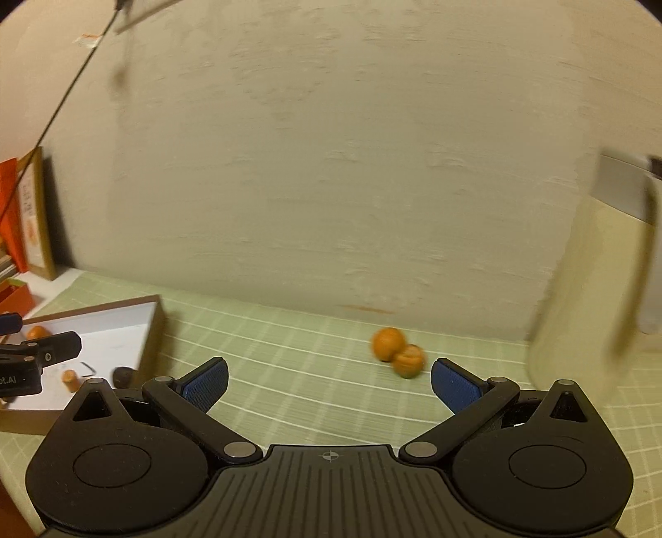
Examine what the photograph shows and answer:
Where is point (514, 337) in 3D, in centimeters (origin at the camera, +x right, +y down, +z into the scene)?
(25.6, 7.2, 36.8)

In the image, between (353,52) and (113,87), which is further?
(113,87)

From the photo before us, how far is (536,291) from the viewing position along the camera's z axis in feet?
1.085

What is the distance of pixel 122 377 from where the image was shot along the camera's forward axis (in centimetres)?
28.1

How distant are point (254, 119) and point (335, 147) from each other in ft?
0.365

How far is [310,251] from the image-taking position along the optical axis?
0.407 meters

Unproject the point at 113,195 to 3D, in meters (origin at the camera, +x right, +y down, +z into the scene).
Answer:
(-0.408, -0.170, 0.468)

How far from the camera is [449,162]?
300 mm

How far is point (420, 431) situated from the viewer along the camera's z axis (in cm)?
25.6

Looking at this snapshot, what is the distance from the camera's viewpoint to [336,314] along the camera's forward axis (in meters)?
0.439

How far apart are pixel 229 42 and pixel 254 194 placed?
8.53 inches

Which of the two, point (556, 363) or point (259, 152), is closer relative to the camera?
point (556, 363)

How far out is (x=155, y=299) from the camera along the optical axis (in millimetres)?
396

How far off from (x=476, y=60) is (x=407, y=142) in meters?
0.127

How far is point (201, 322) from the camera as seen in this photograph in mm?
411

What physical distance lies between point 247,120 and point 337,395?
0.340m

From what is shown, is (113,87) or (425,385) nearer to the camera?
(425,385)

